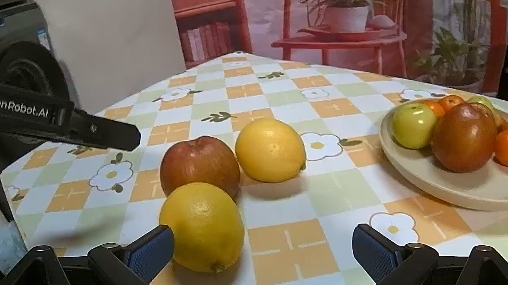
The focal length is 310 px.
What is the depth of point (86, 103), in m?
1.241
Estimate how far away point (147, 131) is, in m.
0.407
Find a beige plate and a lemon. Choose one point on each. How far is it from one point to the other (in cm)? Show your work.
Beige plate: pixel (492, 187), depth: about 22.0 cm
Lemon: pixel (202, 216), depth: about 18.1 cm
Gap in the image plane: about 23.8 cm
Depth gap = 22.0 - 18.1 = 3.9 cm
Total distance = sqrt(gap in the image plane^2 + depth gap^2) = sqrt(23.8^2 + 3.9^2) = 24.1 cm
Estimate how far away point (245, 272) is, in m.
0.199
